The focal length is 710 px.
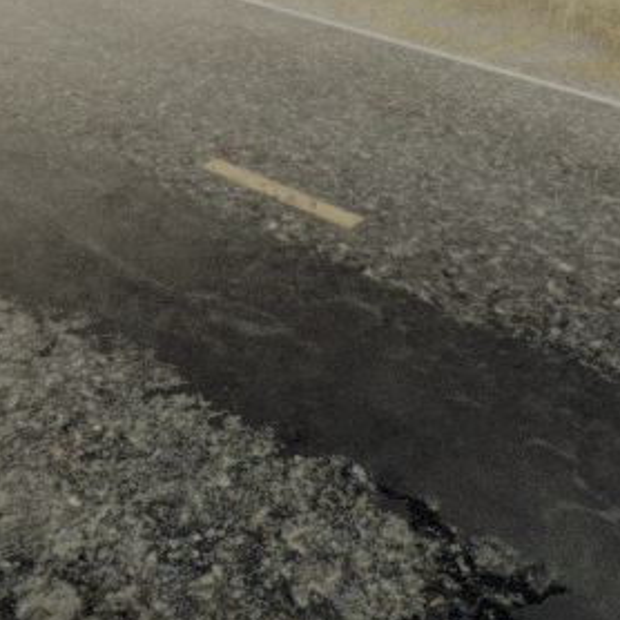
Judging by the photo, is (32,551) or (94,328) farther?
(94,328)

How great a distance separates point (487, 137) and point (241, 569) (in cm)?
442

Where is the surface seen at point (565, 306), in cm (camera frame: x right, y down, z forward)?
(167, -2, 444)

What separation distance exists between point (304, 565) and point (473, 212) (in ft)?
9.80

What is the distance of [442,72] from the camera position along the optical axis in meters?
7.58

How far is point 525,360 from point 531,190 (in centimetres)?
197

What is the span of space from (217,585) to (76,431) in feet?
3.95

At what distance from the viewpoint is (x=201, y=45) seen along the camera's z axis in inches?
319

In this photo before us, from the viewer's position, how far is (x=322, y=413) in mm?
3973

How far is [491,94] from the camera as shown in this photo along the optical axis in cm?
709

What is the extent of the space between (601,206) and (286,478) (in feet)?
10.9

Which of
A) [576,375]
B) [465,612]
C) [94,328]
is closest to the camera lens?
[465,612]

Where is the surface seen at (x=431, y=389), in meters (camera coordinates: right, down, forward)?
(0.70, 0.44, 4.03)

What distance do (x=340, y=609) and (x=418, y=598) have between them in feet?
1.10

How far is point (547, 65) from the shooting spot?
8.17 meters

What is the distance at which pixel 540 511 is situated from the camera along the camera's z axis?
11.2 feet

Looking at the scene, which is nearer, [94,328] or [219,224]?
[94,328]

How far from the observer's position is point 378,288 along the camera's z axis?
4.70 m

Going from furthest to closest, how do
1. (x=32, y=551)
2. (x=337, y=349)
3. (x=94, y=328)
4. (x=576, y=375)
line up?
(x=94, y=328) > (x=337, y=349) > (x=576, y=375) > (x=32, y=551)

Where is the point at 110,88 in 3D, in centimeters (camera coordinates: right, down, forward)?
(-187, -218, 719)

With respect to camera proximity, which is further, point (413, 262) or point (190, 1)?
point (190, 1)

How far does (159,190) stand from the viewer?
18.8ft

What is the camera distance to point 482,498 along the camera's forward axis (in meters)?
3.49
